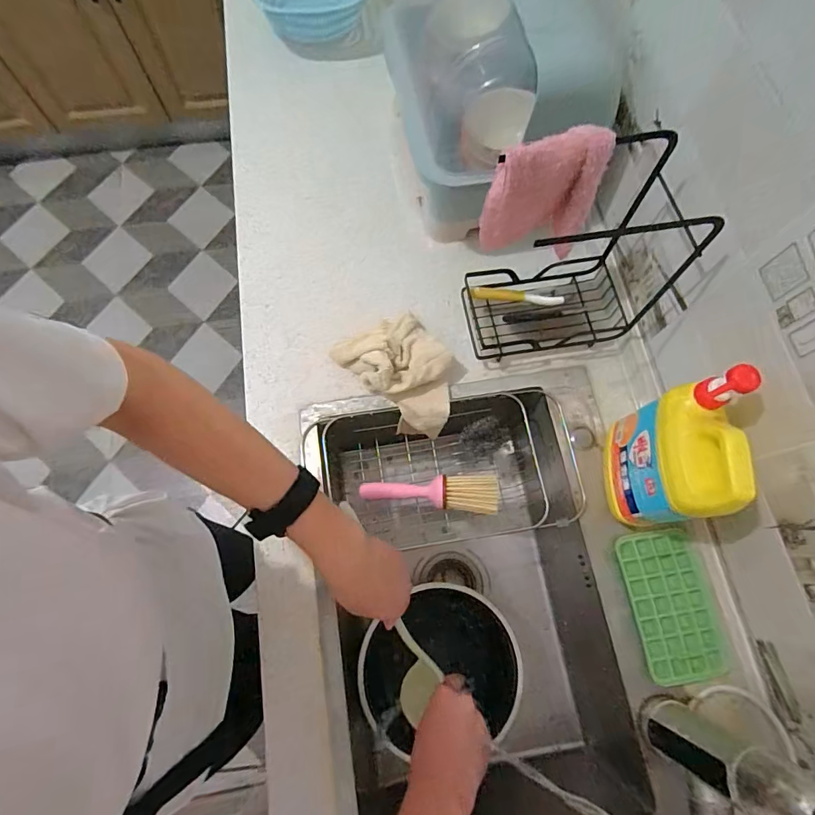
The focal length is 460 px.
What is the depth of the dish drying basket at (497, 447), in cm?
70.8
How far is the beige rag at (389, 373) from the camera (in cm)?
71.1
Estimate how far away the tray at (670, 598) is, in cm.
60.9
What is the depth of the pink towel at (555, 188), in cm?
54.9
